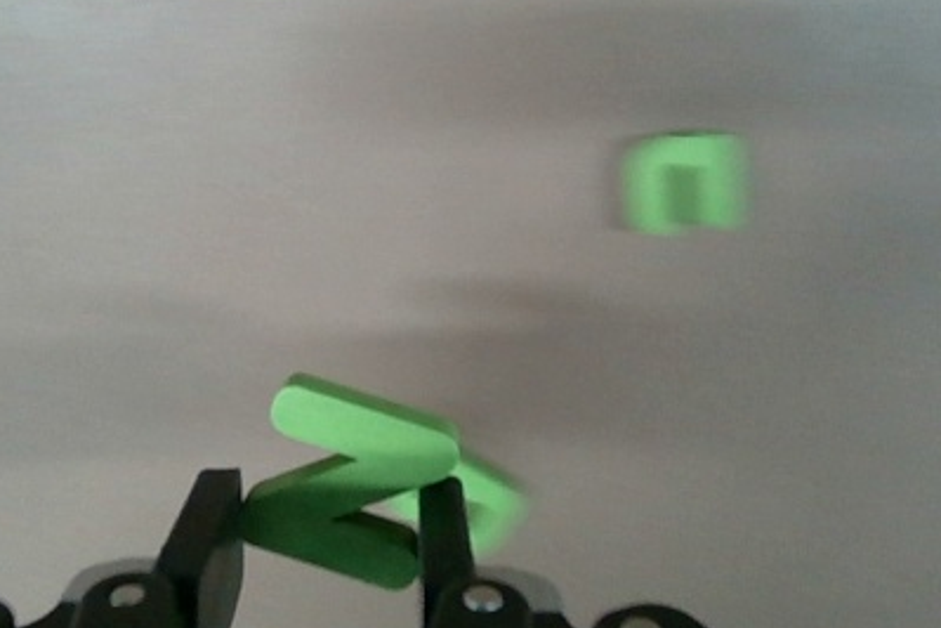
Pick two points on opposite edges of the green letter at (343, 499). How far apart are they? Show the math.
Physical size: about 3.0 cm
Edges: (322, 566), (377, 397)
Size in the image = sqrt((377 - 322)^2 + (566 - 397)^2) = 178 px
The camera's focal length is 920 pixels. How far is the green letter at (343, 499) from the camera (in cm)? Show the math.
Distance = focal length * physical size / size in the image = 920 * 3.0 / 178 = 15.5 cm
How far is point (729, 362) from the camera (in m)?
0.234
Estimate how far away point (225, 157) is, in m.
0.228
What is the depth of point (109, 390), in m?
0.241
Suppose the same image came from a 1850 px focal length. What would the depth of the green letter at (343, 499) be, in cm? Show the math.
Distance = focal length * physical size / size in the image = 1850 * 3.0 / 178 = 31.2 cm
